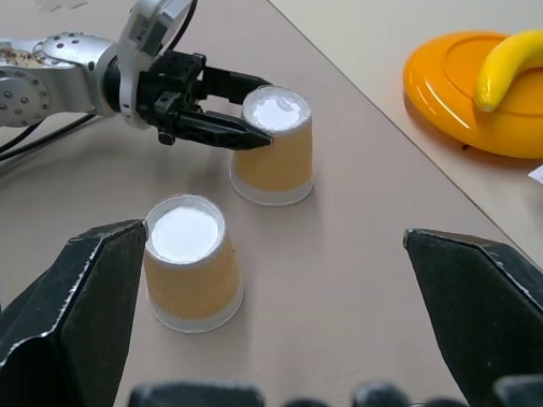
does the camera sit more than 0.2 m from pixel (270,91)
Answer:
Yes.
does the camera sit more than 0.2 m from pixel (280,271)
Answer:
Yes.
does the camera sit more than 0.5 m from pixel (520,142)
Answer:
No.
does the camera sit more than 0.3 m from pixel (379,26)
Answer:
Yes.
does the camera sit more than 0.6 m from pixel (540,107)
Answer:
No.
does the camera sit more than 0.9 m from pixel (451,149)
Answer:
No.
